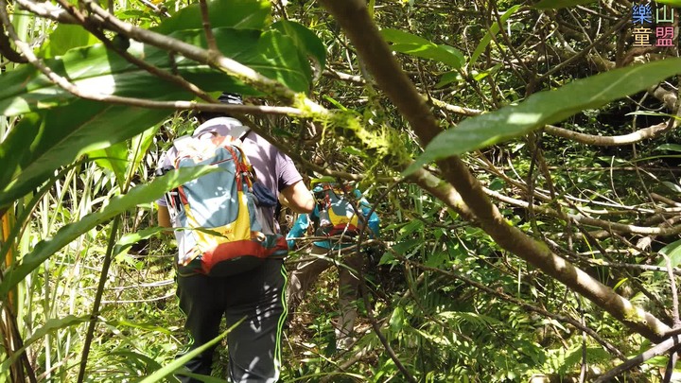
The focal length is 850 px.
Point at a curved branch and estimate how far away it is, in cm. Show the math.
Position in the image: (613, 138)
Edges: (544, 130), (674, 127)
Size in the image = √((674 - 544)² + (130 - 127)²) = 130 px
Real size ≈ 71.5 cm
Depth = focal length · real size / size in the image = 850 · 71.5 / 130 = 467.5 cm
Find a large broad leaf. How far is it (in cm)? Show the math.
Position in the image: (423, 47)
Edges: (381, 34), (462, 61)
Size in the image = √((462 - 381)² + (61 - 34)²) = 85 px
Real size ≈ 31.8 cm
Depth = focal length · real size / size in the image = 850 · 31.8 / 85 = 318.0 cm
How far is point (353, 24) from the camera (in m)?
2.38
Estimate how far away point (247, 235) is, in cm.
492.5
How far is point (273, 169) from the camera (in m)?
5.23
